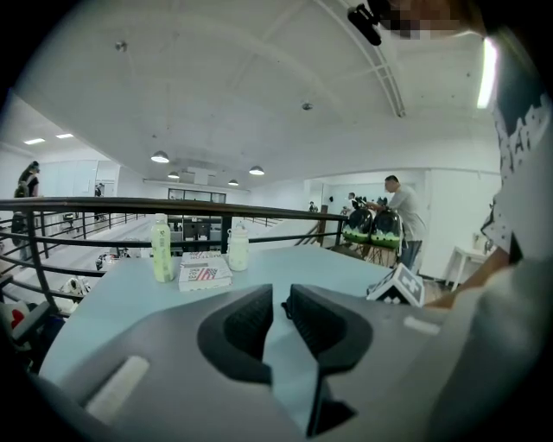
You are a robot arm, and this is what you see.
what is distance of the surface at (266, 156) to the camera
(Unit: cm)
About 552.0 centimetres.
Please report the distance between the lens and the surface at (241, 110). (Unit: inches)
Roughly 109.3 inches.
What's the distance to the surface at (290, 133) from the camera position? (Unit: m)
Looks like 3.834 metres.
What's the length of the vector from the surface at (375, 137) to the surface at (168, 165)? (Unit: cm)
Looks like 809.9 centimetres.
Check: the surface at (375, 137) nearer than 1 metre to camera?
no
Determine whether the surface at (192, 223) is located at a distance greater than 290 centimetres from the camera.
yes
